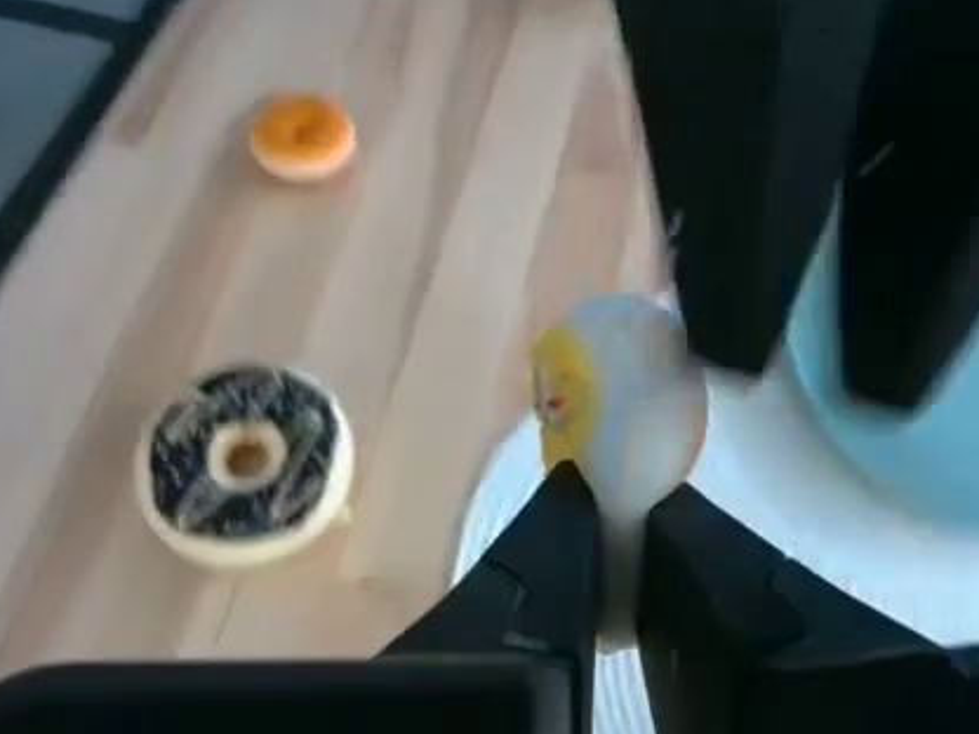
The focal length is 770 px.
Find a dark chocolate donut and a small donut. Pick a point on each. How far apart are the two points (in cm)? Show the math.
Dark chocolate donut: pixel (243, 396), depth: about 30.2 cm
Small donut: pixel (243, 450), depth: about 29.4 cm
Difference in the image plane: about 2.1 cm
Depth difference = 30.2 - 29.4 = 0.8 cm
Total distance = sqrt(difference in the image plane^2 + depth difference^2) = sqrt(2.1^2 + 0.8^2) = 2.2 cm
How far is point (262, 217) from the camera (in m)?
0.375
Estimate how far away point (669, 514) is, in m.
0.089
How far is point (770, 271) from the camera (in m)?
0.074
